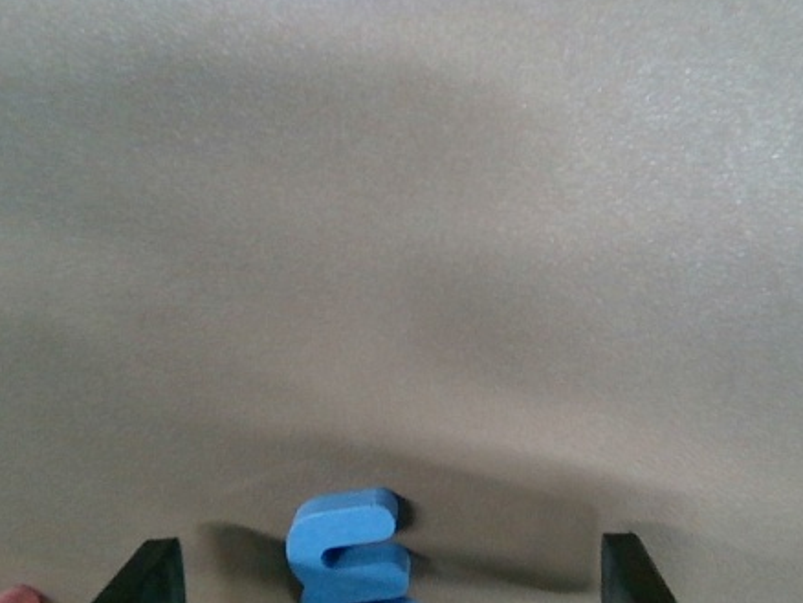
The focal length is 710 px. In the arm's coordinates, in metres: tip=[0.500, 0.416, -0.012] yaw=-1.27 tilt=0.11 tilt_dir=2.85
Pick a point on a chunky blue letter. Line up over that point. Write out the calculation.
Chunky blue letter: pixel (351, 576)
Spot straight below the gripper: (393, 545)
Gap right in the picture ≈ -0.007 m
Gap up in the picture ≈ 0.003 m
Picture right, in the arm's axes = (cos(yaw), sin(yaw)) = (cos(-1.27), sin(-1.27)) = (0.296, -0.955)
Picture up, in the arm's axes = (-sin(yaw), cos(yaw)) = (0.955, 0.296)
Move = gap right × picture right + gap up × picture up = -0.007 × (0.296, -0.955) + 0.003 × (0.955, 0.296) = (0.001, 0.008) m
New position = tip + move = (0.500, 0.416) + (0.001, 0.008) = (0.501, 0.424) m
Length of the move = √(0.001² + 0.008²) = 0.008 m
Lined up already (within 0.02 m)? 0.008 < 0.02, so yes
